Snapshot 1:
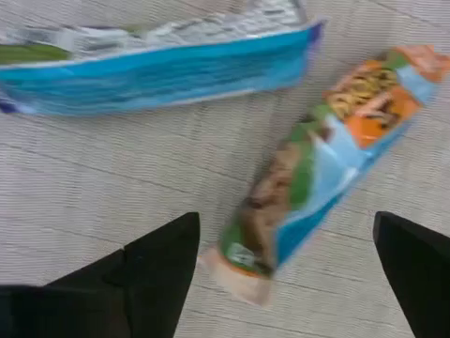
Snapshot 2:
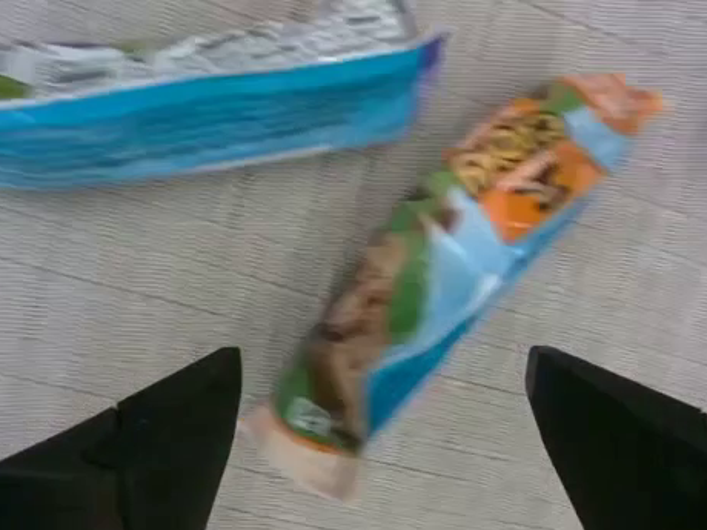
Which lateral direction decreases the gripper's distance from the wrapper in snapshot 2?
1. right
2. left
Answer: 1
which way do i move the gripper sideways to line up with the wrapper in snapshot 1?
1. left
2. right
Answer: 2
